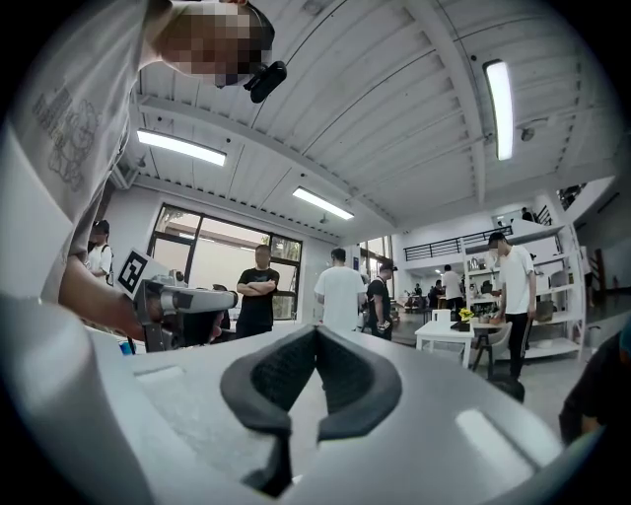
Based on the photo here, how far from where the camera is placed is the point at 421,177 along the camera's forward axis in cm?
195.6

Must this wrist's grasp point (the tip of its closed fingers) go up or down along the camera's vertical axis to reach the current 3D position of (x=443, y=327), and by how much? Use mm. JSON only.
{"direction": "down", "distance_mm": 765}

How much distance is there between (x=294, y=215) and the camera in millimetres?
3571

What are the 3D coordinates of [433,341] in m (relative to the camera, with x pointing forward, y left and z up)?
(1.661, -1.718, -1.334)

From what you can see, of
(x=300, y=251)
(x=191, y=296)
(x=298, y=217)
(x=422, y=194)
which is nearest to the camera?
(x=191, y=296)

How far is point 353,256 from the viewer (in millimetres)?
5295

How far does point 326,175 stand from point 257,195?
1528mm

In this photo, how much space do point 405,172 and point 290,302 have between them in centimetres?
391.3

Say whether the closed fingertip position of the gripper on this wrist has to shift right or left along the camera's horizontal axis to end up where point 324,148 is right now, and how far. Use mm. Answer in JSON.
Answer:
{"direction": "right", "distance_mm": 109}

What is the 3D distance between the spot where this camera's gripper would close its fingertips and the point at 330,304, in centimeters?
149.5

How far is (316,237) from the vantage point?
14.129ft

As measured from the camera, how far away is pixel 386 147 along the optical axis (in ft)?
5.182

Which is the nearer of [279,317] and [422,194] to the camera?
[422,194]

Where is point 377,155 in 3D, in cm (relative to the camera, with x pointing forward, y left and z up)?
(173.1, -81.5, 130.6)

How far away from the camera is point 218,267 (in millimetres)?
2926

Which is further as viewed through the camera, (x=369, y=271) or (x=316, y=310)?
(x=369, y=271)

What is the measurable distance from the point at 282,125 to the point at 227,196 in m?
2.070

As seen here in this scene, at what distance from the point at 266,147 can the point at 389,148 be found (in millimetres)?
1542

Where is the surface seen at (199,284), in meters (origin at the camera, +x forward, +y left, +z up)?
(2.602, 2.455, -0.691)

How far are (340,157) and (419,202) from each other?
6.412ft

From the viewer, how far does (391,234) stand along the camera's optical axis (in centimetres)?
352.3

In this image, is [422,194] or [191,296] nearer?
[191,296]

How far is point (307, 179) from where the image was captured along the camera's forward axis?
7.552 ft

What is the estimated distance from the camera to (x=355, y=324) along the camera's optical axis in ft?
4.835

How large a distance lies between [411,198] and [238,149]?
3098 mm

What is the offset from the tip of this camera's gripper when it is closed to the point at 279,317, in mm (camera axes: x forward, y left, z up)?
(3551, 978, -1670)

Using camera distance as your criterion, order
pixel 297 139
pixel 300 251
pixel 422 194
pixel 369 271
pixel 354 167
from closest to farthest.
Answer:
pixel 297 139, pixel 354 167, pixel 422 194, pixel 300 251, pixel 369 271
